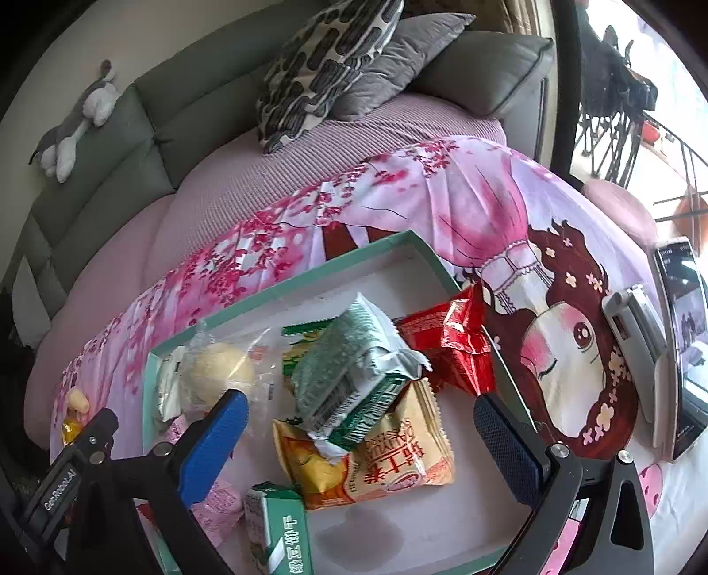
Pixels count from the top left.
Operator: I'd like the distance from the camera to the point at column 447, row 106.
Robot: The depth is 401 mm.
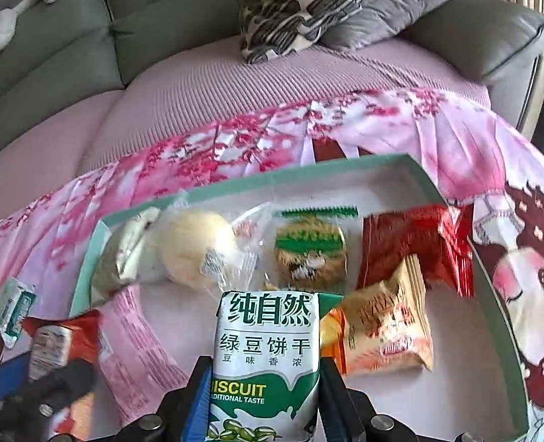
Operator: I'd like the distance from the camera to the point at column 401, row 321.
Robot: The depth is 139 mm.
